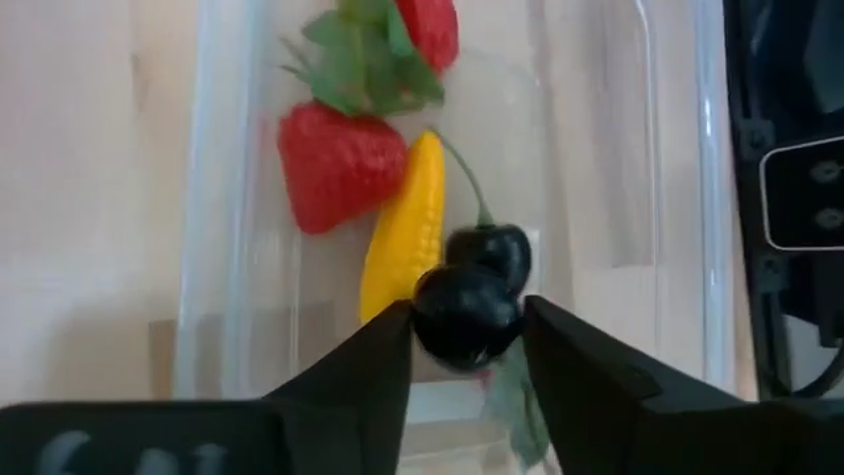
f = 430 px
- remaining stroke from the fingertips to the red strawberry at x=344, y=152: 12 mm.
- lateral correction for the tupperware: Right 50 mm.
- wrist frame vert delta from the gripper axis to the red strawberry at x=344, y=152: Up 40 mm.
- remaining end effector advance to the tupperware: 76 mm.
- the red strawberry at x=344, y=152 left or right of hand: Left.
